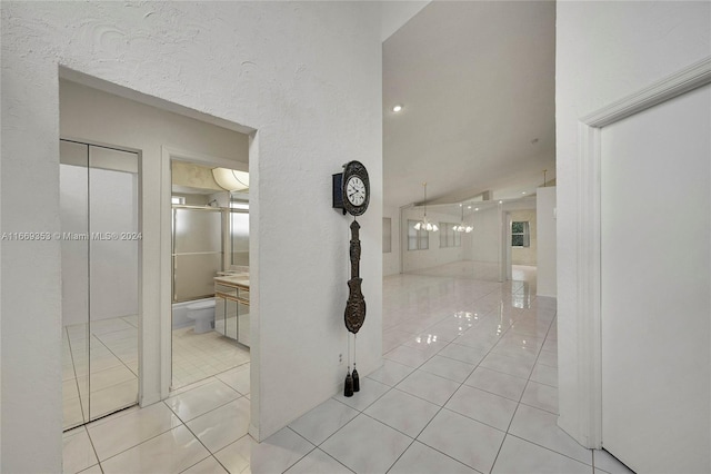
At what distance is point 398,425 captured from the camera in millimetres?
1773

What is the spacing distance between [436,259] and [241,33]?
895 centimetres

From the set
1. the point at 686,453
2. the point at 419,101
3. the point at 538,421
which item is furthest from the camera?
the point at 419,101

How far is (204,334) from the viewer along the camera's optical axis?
3.46 meters

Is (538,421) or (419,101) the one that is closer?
(538,421)

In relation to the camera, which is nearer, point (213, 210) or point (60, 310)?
point (60, 310)

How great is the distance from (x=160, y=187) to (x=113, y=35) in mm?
1120

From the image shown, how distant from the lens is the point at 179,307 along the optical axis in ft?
12.4

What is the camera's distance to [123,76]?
3.76ft

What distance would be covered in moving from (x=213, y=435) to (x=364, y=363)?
1.22 m

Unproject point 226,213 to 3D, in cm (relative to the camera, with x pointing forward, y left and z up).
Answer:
(435, 208, 38)

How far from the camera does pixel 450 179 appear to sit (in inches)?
291

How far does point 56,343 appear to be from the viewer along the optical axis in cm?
101

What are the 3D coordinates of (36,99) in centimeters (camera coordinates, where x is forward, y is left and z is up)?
(95, 112, 48)

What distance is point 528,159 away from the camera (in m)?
7.32

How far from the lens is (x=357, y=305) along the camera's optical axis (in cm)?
206

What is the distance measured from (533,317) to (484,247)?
12.7 feet

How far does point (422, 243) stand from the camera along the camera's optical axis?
930 centimetres

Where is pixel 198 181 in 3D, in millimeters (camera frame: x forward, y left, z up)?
(3900, 2264, 792)

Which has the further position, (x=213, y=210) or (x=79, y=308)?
(x=213, y=210)

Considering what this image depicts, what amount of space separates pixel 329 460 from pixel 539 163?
887 cm

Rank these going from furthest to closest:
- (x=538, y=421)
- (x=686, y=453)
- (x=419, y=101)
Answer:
1. (x=419, y=101)
2. (x=538, y=421)
3. (x=686, y=453)

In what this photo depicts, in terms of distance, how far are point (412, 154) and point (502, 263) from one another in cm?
425
